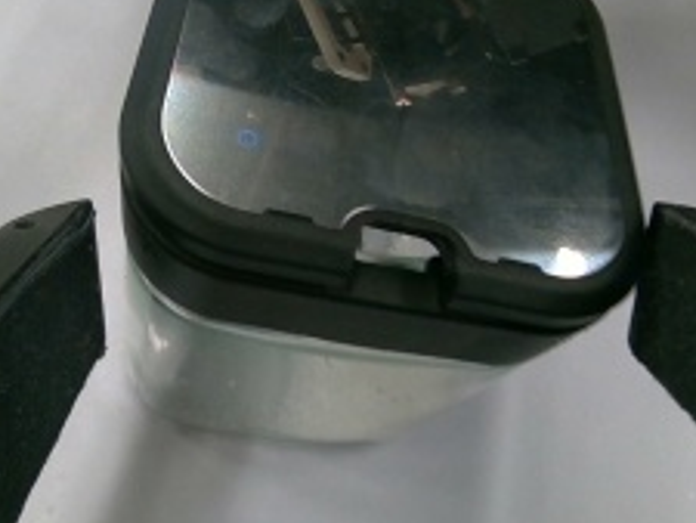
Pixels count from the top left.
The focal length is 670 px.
the container near (x=372, y=119) distance from viewpoint: 9.2cm
the spot at (x=332, y=63) depth estimate: 9.4cm
camera-nearest of the spot at (x=187, y=221) and the spot at (x=607, y=103): the spot at (x=187, y=221)
the spot at (x=694, y=323) depth estimate: 9.1cm
the spot at (x=81, y=382) depth estimate: 9.2cm
distance between the spot at (x=607, y=103) and the container near (x=372, y=119): 3.8cm
sensor-to-spot at (x=360, y=4) distance: 10.1cm
